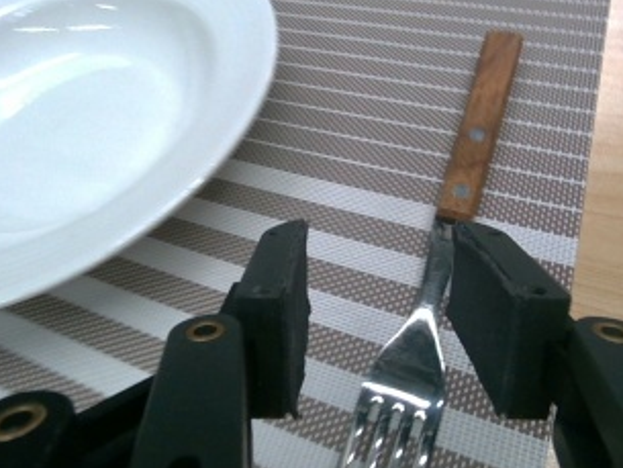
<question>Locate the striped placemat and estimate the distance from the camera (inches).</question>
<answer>[360, 142], 7.1 in</answer>
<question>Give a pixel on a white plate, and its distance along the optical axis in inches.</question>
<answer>[64, 119], 8.4 in</answer>
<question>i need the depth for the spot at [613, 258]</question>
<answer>5.4 in.</answer>
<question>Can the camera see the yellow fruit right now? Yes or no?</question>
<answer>No.</answer>
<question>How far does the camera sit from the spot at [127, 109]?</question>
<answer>8.2 in.</answer>
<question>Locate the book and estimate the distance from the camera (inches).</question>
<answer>I can't spot any book.</answer>
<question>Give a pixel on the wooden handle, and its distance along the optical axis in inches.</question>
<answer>[478, 119], 6.5 in</answer>
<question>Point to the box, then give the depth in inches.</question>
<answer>This photo doesn't show any box.</answer>
